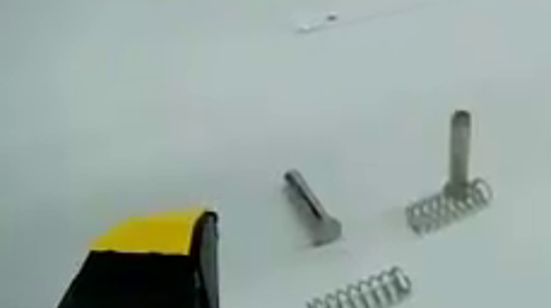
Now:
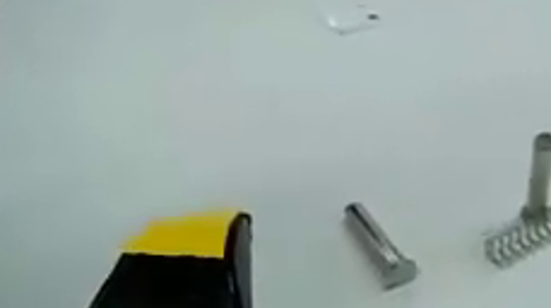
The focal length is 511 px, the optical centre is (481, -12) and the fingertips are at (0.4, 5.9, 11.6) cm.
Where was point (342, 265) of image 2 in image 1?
[276, 223]
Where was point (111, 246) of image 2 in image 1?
[81, 229]
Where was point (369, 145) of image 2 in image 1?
[314, 127]
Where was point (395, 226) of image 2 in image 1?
[328, 194]
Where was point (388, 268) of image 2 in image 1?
[317, 228]
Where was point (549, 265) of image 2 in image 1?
[467, 234]
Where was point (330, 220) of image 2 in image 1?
[271, 186]
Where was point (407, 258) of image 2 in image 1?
[334, 219]
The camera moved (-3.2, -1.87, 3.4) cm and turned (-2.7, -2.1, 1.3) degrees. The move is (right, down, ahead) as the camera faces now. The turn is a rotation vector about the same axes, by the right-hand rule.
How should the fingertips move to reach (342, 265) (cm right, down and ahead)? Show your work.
Match in image 1: (276, 223)
Lens distortion: noticeable, but triangulation still works here
With the camera's turn undone = (276, 223) rotated by (2.7, 2.1, -1.3) degrees = (306, 196)
Disparity in y = 196 − 265 = -69 px
Pixels from centre = 196 − (-12) = 208 px
Depth = (focal length × move down − pixels from centre × move ahead) / disparity = (511 × (-1.87) − 208 × 3.4) / (-69) = (-955.57 − 707.2) / (-69) = -1662.77 / (-69) = 24.1 cm
Right of the camera ≈ -7.5 cm
Down from the camera ≈ 15.1 cm
Offset = (right, down, depth) − fingertips = (-7.5, 15.1, 24.1) − (0.4, 5.9, 11.6) = (-7.9, 9.2, 12.5) cm
Between the fingers? no
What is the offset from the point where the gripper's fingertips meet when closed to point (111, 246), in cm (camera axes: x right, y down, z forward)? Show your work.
Match in image 1: (81, 229)
Lens distortion: too large to triangulate
Depth ≈ 21.3 cm
Right of the camera ≈ -21.8 cm
Down from the camera ≈ 15.2 cm
Offset = (right, down, depth) − fingertips = (-21.8, 15.2, 21.3) − (0.4, 5.9, 11.6) = (-22.2, 9.3, 9.7) cm
Between the fingers? no
